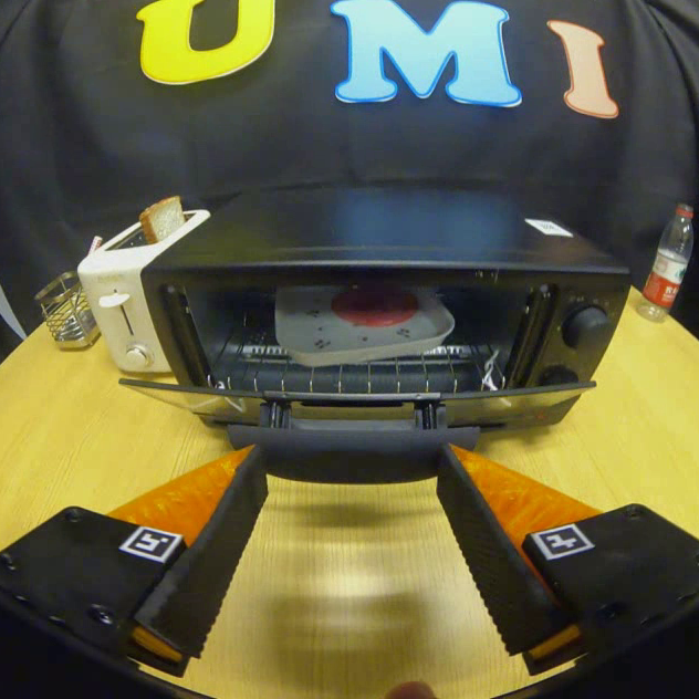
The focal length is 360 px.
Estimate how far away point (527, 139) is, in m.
0.572
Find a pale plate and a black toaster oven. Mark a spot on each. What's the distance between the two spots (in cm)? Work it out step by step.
Pale plate: pixel (315, 340), depth ≈ 29.2 cm
Black toaster oven: pixel (393, 268), depth ≈ 18.7 cm
Difference across the image ≈ 7.7 cm
Depth difference = 29.2 − 18.7 = 10.5 cm
Distance = √(difference across the image² + depth difference²) = √(7.7² + 10.5²) = 13.0 cm
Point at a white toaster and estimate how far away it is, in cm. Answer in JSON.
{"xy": [127, 290], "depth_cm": 27.0}
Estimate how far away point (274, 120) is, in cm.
53.8
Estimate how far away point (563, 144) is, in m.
0.572
